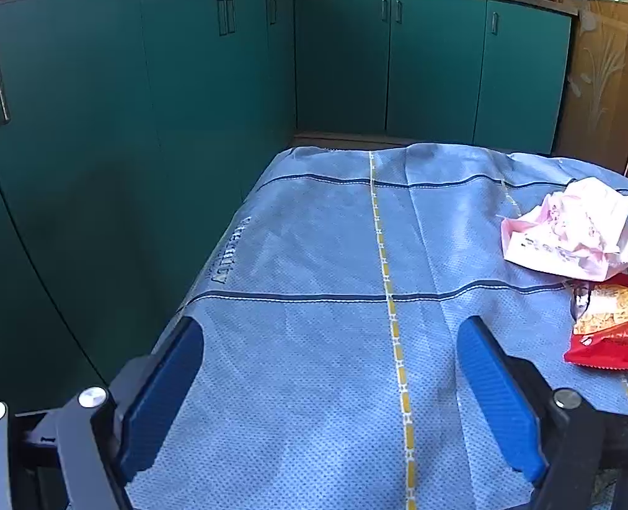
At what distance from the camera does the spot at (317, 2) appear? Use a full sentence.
The spot at (317, 2) is at a depth of 1378 mm.
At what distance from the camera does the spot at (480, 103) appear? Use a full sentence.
The spot at (480, 103) is at a depth of 1512 mm.
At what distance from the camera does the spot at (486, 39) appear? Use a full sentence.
The spot at (486, 39) is at a depth of 1327 mm.
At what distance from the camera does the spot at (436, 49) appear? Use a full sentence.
The spot at (436, 49) is at a depth of 1405 mm.
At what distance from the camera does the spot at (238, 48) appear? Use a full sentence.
The spot at (238, 48) is at a depth of 963 mm.
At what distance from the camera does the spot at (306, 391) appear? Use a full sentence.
The spot at (306, 391) is at a depth of 208 mm.
